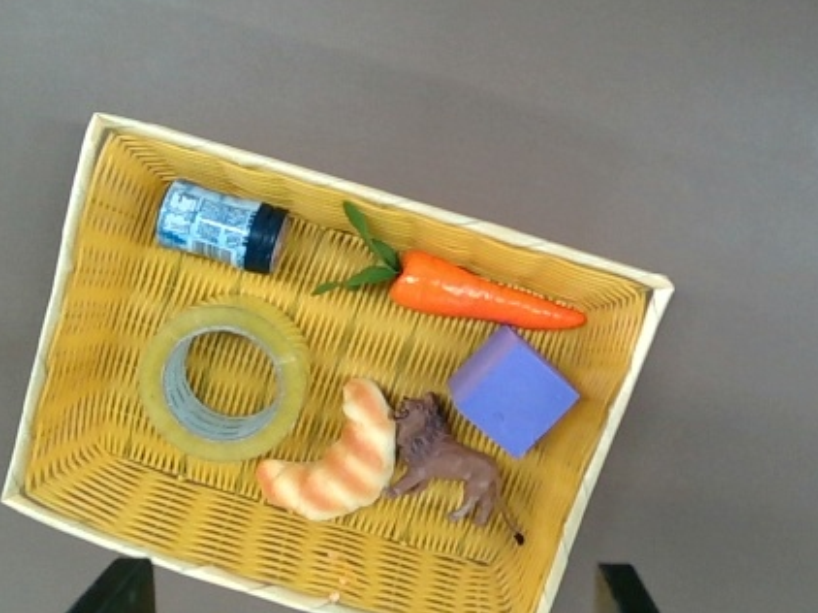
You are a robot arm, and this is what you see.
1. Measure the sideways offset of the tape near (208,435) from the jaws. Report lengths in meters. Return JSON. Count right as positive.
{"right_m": -0.143}
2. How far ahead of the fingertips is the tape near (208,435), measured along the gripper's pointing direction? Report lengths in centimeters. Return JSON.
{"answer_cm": 35.9}
